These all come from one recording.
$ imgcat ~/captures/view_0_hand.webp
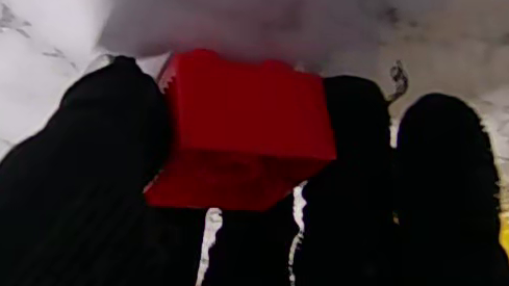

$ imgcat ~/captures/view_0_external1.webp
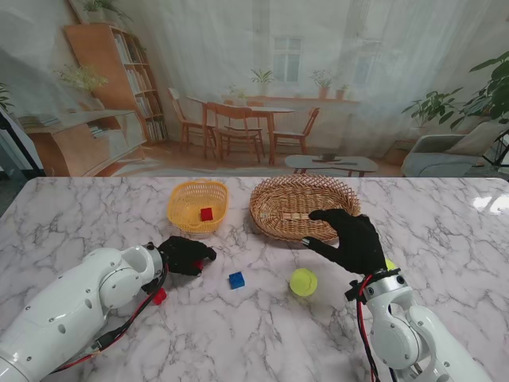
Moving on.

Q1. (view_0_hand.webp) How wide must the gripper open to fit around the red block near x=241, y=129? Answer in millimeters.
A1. 34 millimeters

